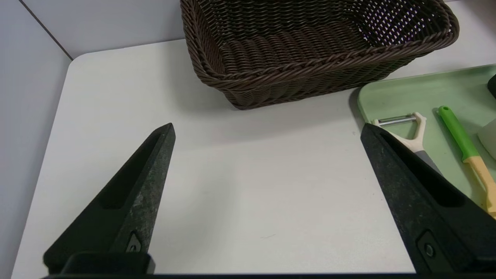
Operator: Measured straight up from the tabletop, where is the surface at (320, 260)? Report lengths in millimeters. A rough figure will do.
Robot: 0 mm
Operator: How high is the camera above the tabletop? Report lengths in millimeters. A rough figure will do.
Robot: 289 mm
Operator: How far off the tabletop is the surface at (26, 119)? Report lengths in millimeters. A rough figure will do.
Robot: 33 mm
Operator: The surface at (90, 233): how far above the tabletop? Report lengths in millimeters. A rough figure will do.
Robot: 223 mm
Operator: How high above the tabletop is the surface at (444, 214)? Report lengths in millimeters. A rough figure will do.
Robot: 214 mm
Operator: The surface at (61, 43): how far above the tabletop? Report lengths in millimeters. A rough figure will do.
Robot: 26 mm
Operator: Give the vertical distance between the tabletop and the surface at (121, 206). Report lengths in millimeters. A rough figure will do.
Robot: 218 mm
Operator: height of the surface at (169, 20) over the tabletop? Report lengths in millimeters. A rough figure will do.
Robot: 36 mm
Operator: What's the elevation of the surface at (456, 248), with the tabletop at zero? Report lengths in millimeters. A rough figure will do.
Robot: 216 mm
